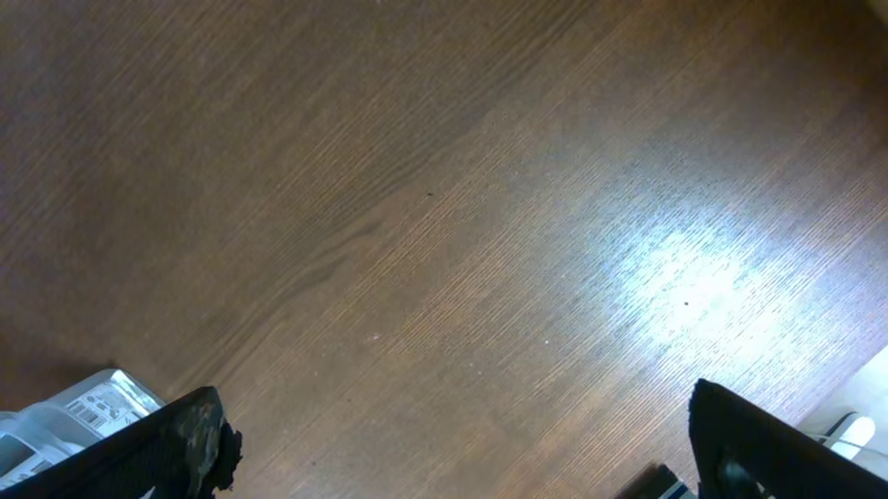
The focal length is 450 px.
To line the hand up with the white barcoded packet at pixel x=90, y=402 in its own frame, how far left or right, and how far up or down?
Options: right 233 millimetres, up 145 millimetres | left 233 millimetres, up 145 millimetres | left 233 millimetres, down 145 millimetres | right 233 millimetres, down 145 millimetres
left 233 millimetres, down 145 millimetres
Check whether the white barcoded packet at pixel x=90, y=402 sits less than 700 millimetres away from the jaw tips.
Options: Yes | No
Yes
